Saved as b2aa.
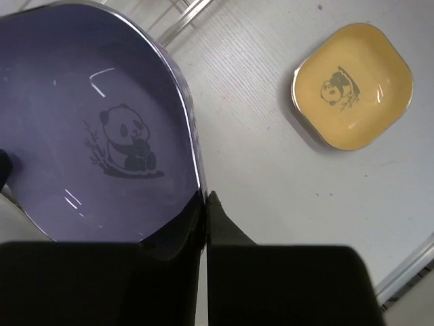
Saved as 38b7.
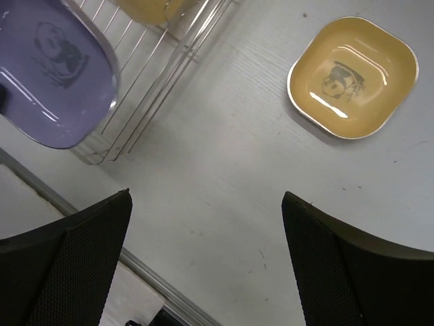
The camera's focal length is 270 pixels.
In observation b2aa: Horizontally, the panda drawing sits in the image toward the left.
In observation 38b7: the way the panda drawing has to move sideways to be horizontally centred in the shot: left.
